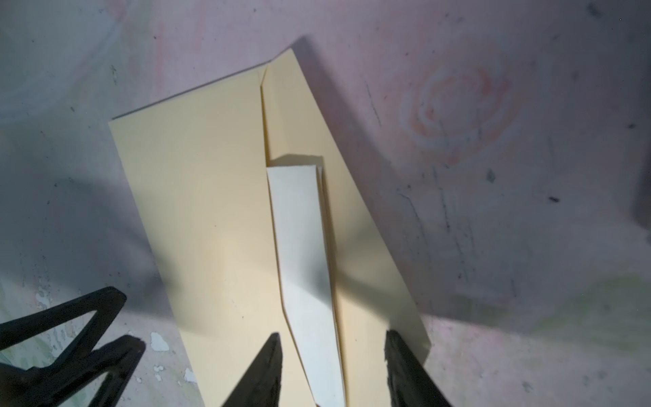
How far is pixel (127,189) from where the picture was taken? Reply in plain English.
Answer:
It's 14.6 cm away.
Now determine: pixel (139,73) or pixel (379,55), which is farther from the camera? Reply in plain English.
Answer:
Pixel (139,73) lies farther out.
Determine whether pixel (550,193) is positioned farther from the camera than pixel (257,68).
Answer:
Nope.
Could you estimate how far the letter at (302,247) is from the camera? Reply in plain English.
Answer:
The letter at (302,247) sits about 11.1 cm away.
